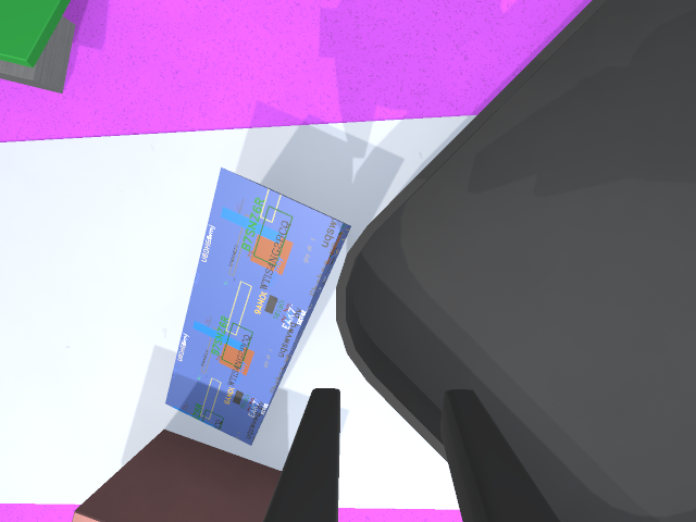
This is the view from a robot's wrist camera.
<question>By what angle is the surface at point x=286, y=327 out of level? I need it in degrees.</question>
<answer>22</answer>
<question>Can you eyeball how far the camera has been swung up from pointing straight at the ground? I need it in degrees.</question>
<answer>6</answer>
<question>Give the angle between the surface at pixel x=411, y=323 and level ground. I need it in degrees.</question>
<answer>0</answer>
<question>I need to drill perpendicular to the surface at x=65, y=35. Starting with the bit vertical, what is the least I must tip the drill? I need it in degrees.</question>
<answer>90</answer>
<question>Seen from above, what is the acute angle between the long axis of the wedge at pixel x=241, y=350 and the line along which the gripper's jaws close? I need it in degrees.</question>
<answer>66</answer>
